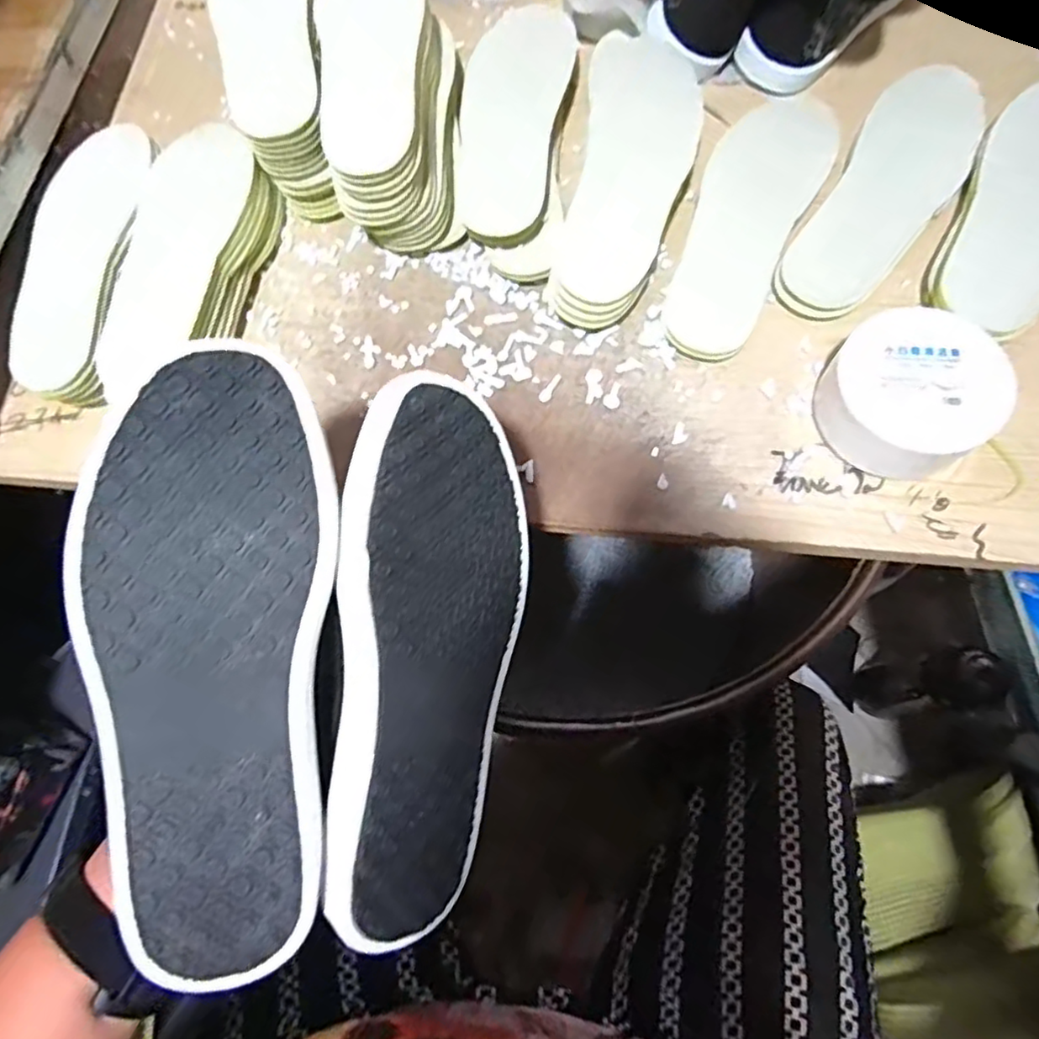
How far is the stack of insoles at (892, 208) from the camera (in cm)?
48.7
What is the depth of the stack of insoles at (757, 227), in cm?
48.4
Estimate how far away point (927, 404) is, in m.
0.385
